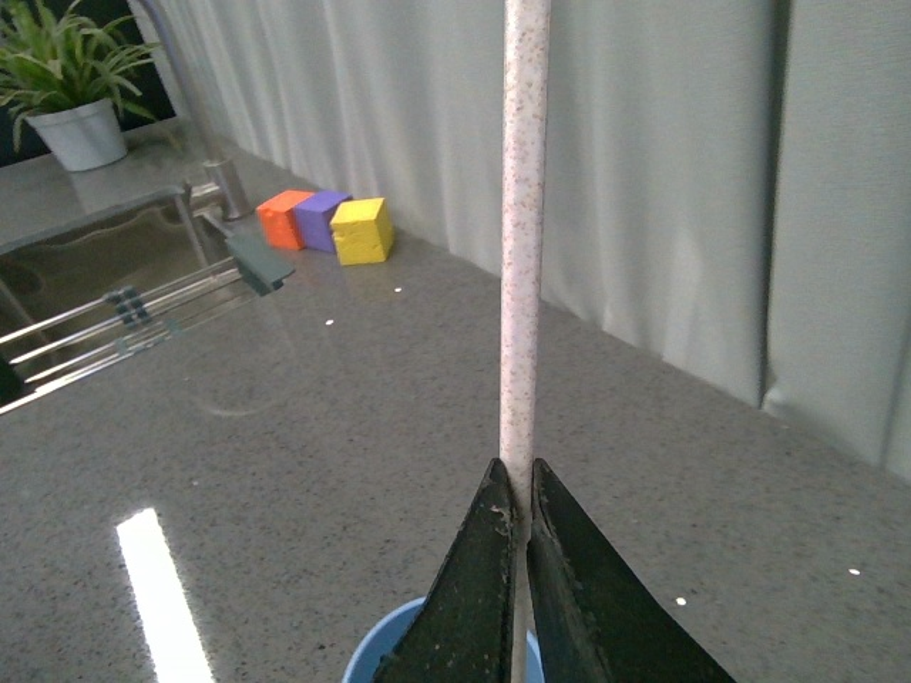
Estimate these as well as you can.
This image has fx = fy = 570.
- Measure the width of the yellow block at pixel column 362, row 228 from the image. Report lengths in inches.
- Roughly 3.0 in.
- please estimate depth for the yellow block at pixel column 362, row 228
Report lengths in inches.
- I'd say 27.7 in.
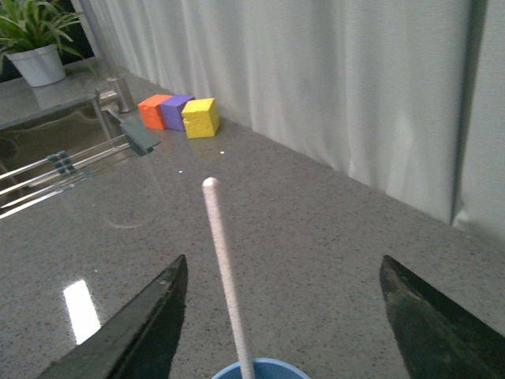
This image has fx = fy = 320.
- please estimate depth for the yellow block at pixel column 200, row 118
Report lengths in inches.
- I'd say 25.7 in.
